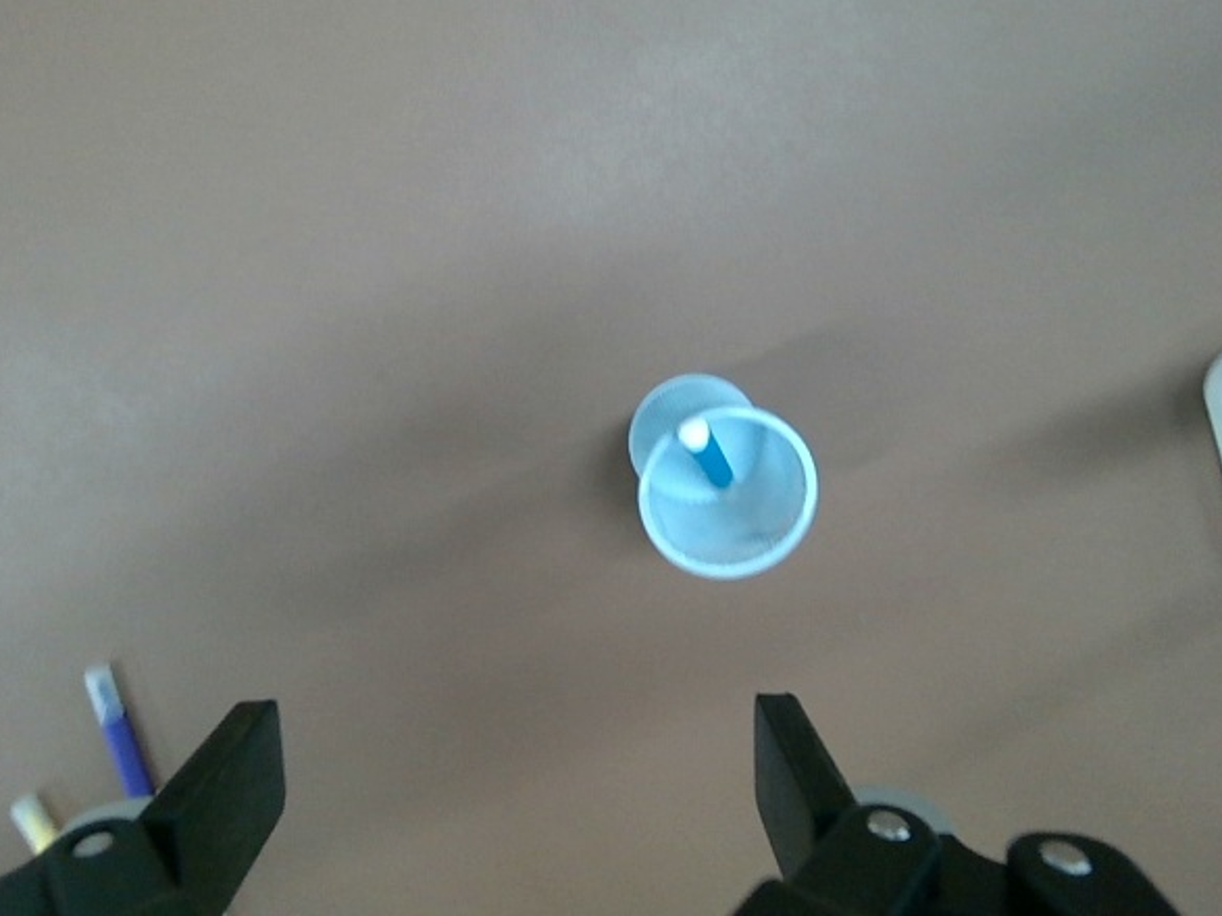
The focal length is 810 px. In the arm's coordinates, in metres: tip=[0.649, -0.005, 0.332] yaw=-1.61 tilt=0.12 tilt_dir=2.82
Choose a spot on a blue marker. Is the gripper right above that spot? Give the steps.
Blue marker: at (715, 459)
Where the gripper would land: (567, 392)
Error right in the image ≈ 0.090 m
Error up in the image ≈ -0.041 m
Image right, in the arm's axes = (cos(yaw), sin(yaw)) = (cos(-1.61), sin(-1.61)) = (-0.039, -0.999)
Image up, in the arm's axes = (-sin(yaw), cos(yaw)) = (0.999, -0.039)
Move = error right × image right + error up × image up = 0.090 × (-0.039, -0.999) + (-0.041) × (0.999, -0.039) = (-0.044, -0.088) m
Goal = tip + move = (0.649, -0.005) + (-0.044, -0.088) = (0.605, -0.093) m
Length of the move = √((-0.044)² + (-0.088)²) = 0.098 m
Lined up (within 0.02 m)? 0.098 ≥ 0.02, so no
